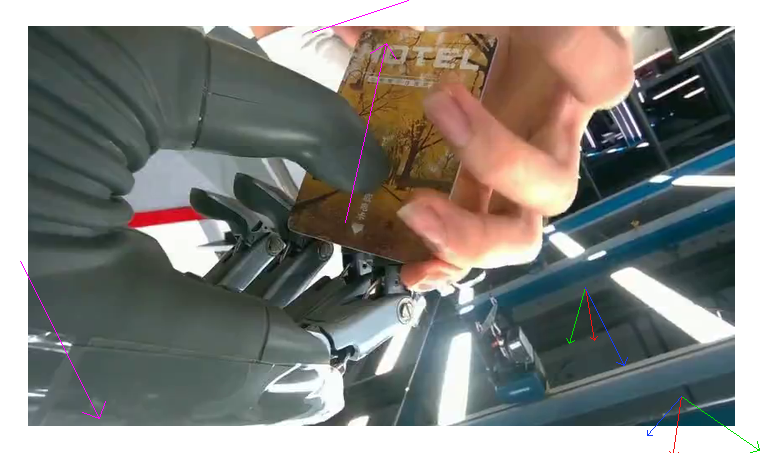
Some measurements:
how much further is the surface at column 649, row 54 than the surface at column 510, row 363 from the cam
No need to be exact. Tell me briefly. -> Just about 0.5 metres.
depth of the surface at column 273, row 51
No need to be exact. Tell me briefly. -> Approximately 0.6 metres.
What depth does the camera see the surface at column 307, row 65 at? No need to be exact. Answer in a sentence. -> That's 0.6 metres.
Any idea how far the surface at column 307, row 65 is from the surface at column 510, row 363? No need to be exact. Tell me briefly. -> Just about 1.8 metres.
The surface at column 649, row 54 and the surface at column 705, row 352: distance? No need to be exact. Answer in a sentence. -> It's about 1.8 metres.
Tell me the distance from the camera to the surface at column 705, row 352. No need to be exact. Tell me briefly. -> Around 1.9 metres.
